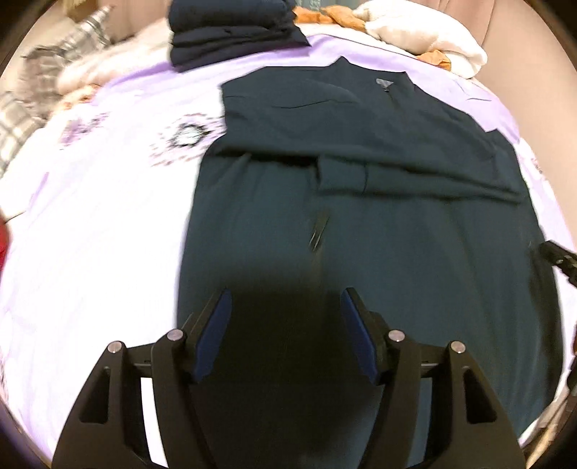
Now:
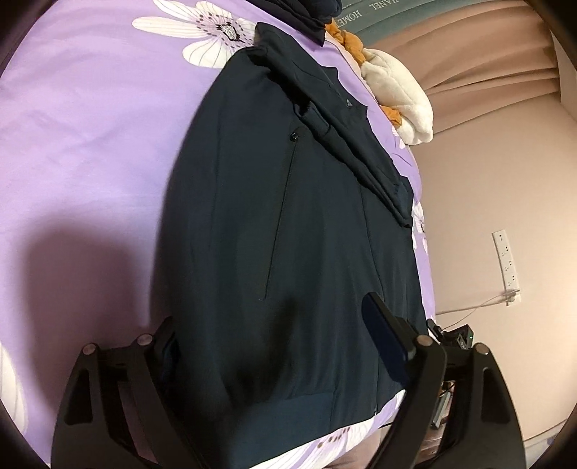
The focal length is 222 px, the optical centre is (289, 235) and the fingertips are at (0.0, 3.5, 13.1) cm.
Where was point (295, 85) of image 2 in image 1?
[287, 154]
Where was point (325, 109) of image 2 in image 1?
[347, 148]
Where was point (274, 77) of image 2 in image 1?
[260, 157]
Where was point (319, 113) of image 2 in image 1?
[341, 163]
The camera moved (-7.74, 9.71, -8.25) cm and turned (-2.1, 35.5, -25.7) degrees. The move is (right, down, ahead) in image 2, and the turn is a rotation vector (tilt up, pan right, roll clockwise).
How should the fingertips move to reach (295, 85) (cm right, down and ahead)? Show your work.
In image 1: (287, 154)
Lens distortion: significant, but it mostly cancels in the depth
Corrected for the turn = (287, 154) rotated by (2.1, -35.5, 25.7) degrees = (182, 104)
Shift in x = 182 - 295 = -113 px
Pixels from centre = 182 - 289 = -107 px
Depth = (focal length × move right - pixels from centre × move ahead) / shift = (222 × (-7.74) - (-107) × (-8.25)) / (-113) = (-1718.28 - 882.75) / (-113) = -2601.03 / (-113) = 23.0 cm
Right of the camera ≈ 0.8 cm
Down from the camera ≈ -18.7 cm
Offset = (right, down, depth) - fingertips = (0.8, -18.7, 23.0) - (0.0, 3.5, 13.1) = (0.8, -22.2, 9.9) cm
Is that point where the fingertips would close? no
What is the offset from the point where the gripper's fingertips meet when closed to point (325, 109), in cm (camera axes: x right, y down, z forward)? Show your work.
In image 1: (347, 148)
Lens distortion: significant, but it mostly cancels in the depth
Corrected for the turn = (347, 148) rotated by (2.1, -35.5, 25.7) degrees = (245, 143)
Shift in x = 245 - 325 = -80 px
Pixels from centre = 245 - 289 = -44 px
Depth = (focal length × move right - pixels from centre × move ahead) / shift = (222 × (-7.74) - (-44) × (-8.25)) / (-80) = (-1718.28 - 363) / (-80) = -2081.28 / (-80) = 26.0 cm
Right of the camera ≈ 4.9 cm
Down from the camera ≈ -16.9 cm
Offset = (right, down, depth) - fingertips = (4.9, -16.9, 26.0) - (0.0, 3.5, 13.1) = (4.9, -20.4, 12.9) cm
Is that point where the fingertips would close? no
